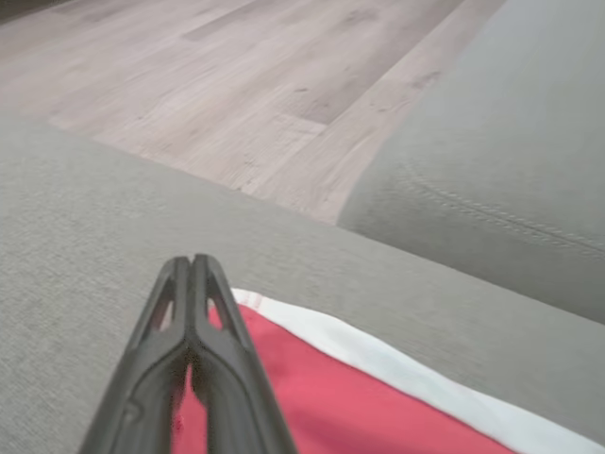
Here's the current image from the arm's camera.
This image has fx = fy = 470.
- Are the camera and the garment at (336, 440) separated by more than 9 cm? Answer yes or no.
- Yes.
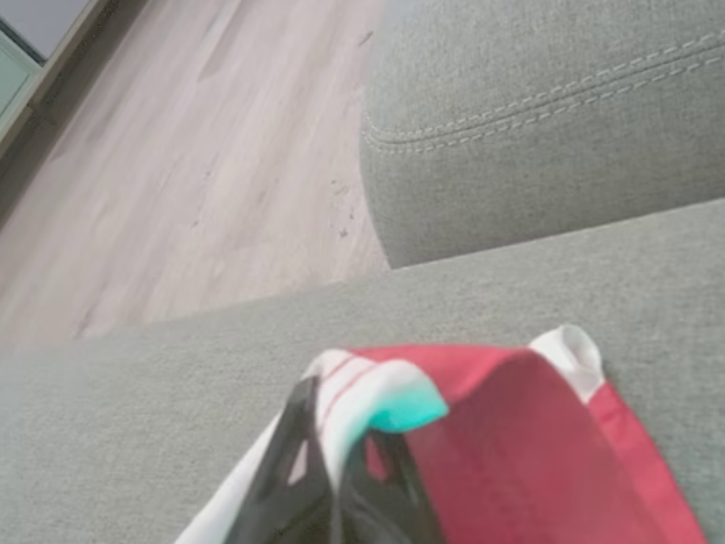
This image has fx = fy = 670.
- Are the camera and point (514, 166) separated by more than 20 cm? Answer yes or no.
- Yes.
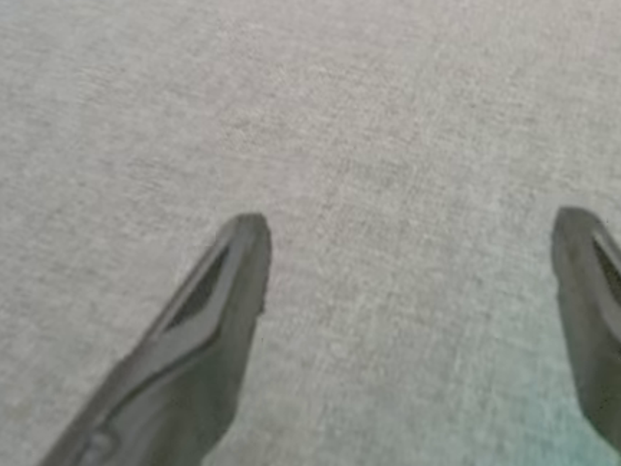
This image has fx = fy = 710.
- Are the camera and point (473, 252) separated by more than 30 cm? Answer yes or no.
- No.
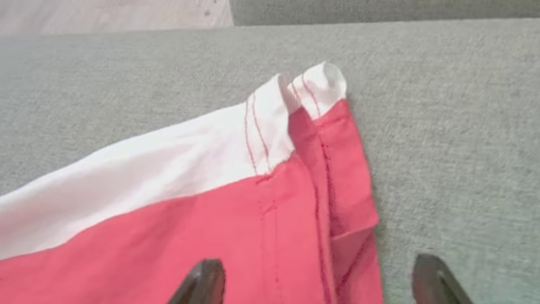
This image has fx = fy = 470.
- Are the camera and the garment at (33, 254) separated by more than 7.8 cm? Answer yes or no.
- Yes.
